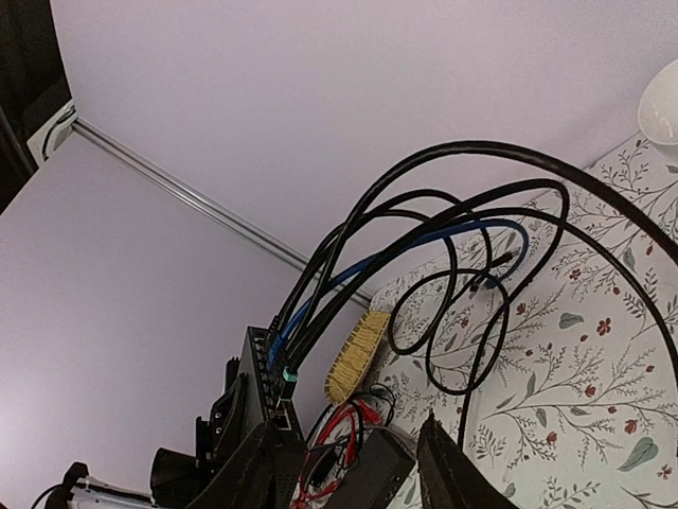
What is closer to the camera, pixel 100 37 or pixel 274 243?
pixel 100 37

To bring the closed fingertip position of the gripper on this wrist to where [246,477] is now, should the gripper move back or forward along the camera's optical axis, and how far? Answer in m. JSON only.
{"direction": "back", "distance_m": 0.028}

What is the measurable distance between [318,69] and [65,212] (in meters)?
0.711

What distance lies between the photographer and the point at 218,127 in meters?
0.619

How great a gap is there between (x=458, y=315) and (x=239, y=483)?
1.610 feet

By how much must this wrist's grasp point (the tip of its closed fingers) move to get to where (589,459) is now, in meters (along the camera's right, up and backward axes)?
(0.194, -0.110, -0.111)

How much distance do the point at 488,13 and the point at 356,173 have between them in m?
0.339

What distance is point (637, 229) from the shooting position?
0.273 meters

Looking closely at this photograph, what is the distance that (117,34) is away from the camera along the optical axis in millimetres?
490

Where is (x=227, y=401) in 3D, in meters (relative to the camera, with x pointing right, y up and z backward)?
(-0.111, -0.145, -0.321)

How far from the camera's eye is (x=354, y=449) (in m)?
0.507

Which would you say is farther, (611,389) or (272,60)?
(272,60)

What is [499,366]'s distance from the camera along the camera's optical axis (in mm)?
371

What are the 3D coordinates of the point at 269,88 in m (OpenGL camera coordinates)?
(-0.108, 0.249, -0.502)

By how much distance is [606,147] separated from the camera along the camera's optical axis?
356 mm

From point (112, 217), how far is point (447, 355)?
0.790m

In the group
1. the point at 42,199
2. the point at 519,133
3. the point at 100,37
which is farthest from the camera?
the point at 42,199

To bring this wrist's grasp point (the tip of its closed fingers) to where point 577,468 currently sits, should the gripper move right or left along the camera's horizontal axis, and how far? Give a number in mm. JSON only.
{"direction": "right", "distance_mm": 188}

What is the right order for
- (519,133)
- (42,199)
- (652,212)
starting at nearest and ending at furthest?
(652,212), (519,133), (42,199)

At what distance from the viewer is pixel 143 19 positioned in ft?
1.474

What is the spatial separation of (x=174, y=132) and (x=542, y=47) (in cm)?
68.1

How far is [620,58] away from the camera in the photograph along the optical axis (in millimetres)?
264

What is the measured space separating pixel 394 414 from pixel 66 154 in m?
0.985

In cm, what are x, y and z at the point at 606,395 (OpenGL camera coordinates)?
(21.9, -11.7, -22.6)

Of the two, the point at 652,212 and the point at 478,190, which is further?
the point at 478,190

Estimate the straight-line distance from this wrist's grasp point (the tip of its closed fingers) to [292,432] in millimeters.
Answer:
147

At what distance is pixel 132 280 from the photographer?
0.733 m
